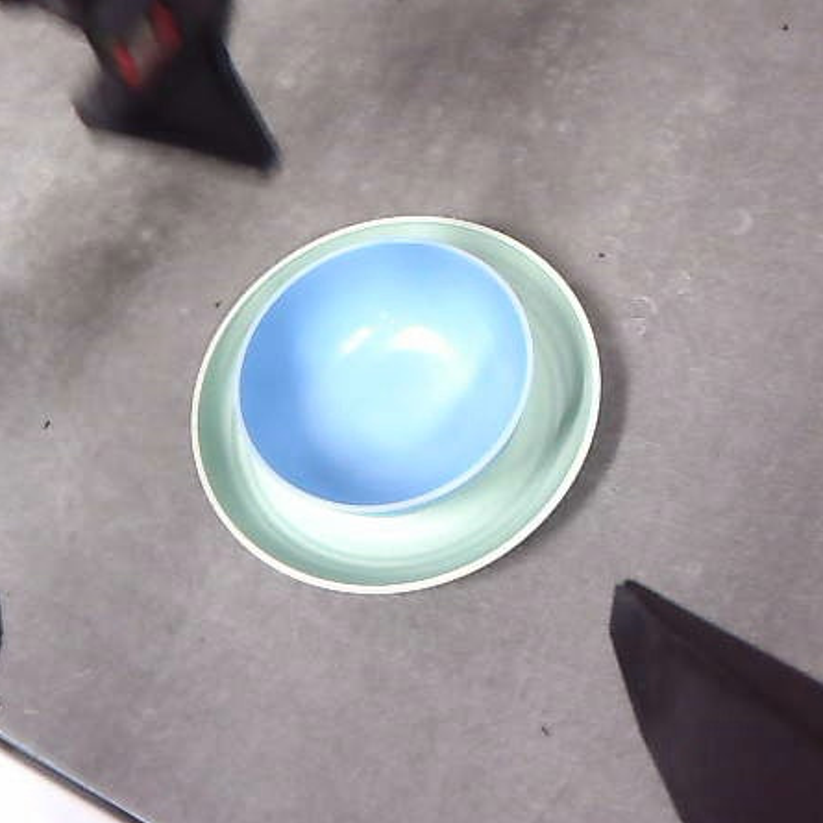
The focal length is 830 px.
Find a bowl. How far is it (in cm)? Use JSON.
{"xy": [383, 374], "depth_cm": 43.3}
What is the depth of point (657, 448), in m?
0.377
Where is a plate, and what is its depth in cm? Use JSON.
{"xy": [559, 394], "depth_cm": 39.7}
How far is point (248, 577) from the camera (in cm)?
41.2
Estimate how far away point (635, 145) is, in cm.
44.5
